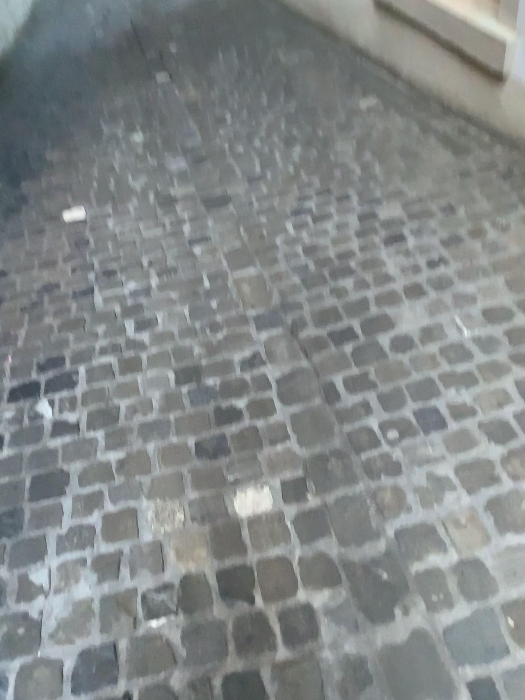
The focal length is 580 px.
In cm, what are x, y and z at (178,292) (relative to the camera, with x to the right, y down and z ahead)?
(-31, -19, 216)

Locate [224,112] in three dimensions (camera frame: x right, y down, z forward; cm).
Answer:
(-23, -142, 358)

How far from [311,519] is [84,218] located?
6.48ft

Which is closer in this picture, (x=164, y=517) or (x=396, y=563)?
(x=396, y=563)

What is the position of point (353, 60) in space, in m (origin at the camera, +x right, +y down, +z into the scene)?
(0.60, -1.86, 3.82)

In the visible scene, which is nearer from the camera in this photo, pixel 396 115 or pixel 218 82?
pixel 396 115

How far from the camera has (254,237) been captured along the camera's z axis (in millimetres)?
2373

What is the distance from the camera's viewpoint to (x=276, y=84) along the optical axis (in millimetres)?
3775

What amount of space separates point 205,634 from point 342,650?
278mm

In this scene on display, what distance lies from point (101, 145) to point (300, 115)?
1220mm

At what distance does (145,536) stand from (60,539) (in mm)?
207

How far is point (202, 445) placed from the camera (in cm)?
157

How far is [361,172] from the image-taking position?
8.55 ft

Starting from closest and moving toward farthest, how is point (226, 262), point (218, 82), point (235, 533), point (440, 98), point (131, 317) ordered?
point (235, 533) → point (131, 317) → point (226, 262) → point (440, 98) → point (218, 82)

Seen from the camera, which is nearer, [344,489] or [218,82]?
[344,489]

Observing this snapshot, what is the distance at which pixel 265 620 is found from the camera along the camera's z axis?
3.92ft

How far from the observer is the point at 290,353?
1812mm

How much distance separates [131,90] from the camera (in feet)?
14.1

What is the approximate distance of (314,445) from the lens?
1527 millimetres

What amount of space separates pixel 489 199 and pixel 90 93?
11.0 ft

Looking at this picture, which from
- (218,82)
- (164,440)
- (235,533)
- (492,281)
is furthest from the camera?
(218,82)

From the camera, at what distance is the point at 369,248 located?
2.15 meters

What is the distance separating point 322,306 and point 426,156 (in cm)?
110
